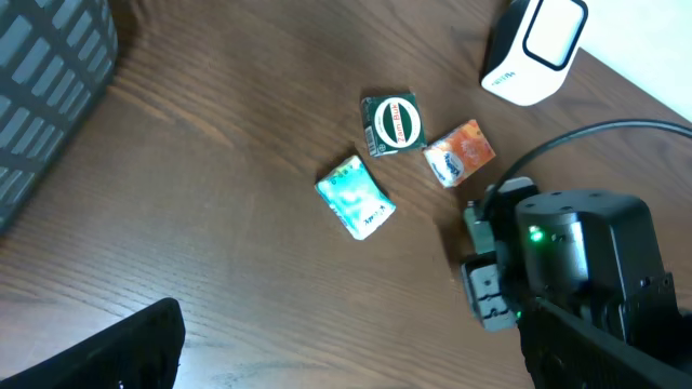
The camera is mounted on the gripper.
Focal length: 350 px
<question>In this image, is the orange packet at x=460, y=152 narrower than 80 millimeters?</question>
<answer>yes</answer>
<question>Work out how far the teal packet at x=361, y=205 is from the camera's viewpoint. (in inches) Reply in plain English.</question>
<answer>From the lens, the teal packet at x=361, y=205 is about 14.3 inches away.</answer>
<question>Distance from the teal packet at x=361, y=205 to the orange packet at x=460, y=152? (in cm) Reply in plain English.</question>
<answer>The distance of the orange packet at x=460, y=152 from the teal packet at x=361, y=205 is about 14.2 centimeters.</answer>
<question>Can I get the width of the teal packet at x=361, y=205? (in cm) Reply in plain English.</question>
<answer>The width of the teal packet at x=361, y=205 is 5.0 centimeters.</answer>
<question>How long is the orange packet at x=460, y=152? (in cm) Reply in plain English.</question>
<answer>A ruler laid along the orange packet at x=460, y=152 would read about 7.7 centimeters.</answer>
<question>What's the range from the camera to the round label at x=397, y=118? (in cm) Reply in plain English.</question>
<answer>From the viewpoint of this photo, the round label at x=397, y=118 is 39.2 centimeters away.</answer>
